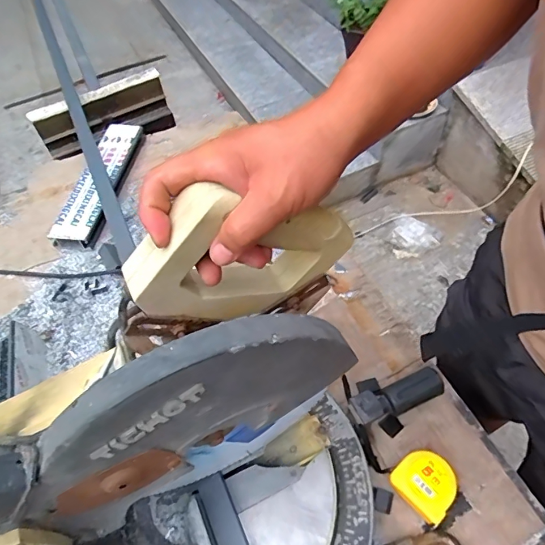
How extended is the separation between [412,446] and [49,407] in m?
0.437

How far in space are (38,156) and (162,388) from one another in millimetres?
2263

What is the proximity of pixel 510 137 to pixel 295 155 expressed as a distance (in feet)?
4.889

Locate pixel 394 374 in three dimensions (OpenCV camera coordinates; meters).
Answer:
(0.175, 0.145, 0.644)

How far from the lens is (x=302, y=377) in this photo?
35.4 centimetres

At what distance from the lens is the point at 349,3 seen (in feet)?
4.992

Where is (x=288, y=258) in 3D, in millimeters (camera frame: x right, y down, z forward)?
(14, -13, 419)

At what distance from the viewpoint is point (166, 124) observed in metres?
1.117

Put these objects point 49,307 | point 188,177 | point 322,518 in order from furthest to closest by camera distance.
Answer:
point 49,307, point 322,518, point 188,177

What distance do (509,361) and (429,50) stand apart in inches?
16.39

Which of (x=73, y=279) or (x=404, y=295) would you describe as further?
(x=404, y=295)

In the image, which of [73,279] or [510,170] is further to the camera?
[510,170]

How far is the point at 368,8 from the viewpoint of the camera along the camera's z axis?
1.521 meters

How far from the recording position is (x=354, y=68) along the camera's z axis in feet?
1.093

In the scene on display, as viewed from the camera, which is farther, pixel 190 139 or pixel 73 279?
pixel 190 139

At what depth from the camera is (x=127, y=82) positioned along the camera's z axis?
1049 millimetres

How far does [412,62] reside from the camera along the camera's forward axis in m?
0.333

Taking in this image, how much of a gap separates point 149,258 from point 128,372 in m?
0.089

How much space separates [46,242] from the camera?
84.7 centimetres

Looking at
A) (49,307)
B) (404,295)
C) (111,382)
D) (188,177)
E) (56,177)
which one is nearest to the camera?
(111,382)

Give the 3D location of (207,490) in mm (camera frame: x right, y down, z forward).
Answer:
(-72, 244, 503)

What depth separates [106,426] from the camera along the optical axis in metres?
0.282

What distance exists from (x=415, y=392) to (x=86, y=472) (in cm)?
40.4
